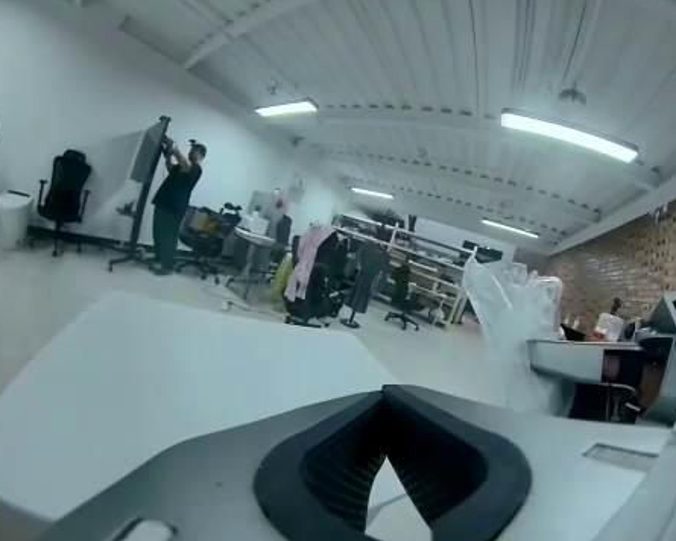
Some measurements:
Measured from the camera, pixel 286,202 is 418.7 cm away.
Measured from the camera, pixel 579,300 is 202.4 cm away.
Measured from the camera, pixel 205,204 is 344.3 cm away.
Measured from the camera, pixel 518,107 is 142.8 cm away.
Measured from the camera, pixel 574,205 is 223.4 cm away.
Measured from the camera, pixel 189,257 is 320.3 cm away.
